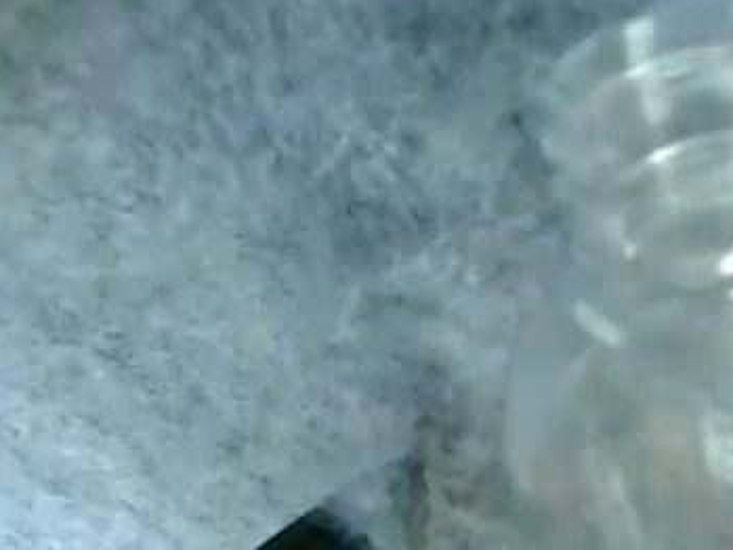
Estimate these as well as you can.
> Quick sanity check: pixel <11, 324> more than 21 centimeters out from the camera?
nope
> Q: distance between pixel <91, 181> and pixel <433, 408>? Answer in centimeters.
roughly 5.1 centimeters
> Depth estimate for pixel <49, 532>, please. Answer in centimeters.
roughly 18.5 centimeters
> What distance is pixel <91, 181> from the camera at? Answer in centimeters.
roughly 12.2 centimeters
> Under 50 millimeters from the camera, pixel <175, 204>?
nope
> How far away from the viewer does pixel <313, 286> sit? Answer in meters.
roughly 0.117 meters
